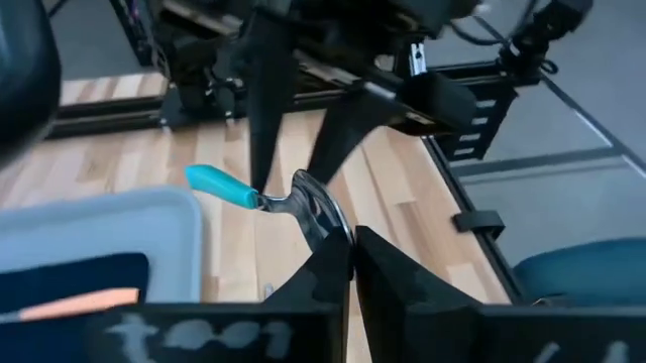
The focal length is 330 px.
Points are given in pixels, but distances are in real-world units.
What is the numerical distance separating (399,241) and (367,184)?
0.329 ft

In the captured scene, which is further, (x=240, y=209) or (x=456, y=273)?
(x=240, y=209)

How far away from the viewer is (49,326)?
1.093 ft

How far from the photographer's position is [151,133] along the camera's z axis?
0.551m

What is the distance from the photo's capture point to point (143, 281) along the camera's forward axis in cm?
36.9

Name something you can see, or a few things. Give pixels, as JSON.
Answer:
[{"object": "teal-handled spoon", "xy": [263, 200]}]

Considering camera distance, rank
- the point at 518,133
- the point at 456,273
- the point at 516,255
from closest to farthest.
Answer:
the point at 456,273 < the point at 516,255 < the point at 518,133

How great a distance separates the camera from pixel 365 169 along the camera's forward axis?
49.0cm

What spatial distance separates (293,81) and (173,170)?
39.5cm

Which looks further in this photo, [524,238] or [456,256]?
[524,238]

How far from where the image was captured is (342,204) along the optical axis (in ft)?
1.471

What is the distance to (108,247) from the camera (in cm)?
40.6

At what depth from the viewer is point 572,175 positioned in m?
1.592

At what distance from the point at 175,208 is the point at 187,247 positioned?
6.5cm

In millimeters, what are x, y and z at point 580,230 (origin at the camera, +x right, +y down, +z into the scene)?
(1095, 194, 1385)

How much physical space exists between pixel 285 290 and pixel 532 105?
7.680 ft

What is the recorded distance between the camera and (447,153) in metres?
0.725

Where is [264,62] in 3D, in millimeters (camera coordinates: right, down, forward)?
(-29, -59, 156)
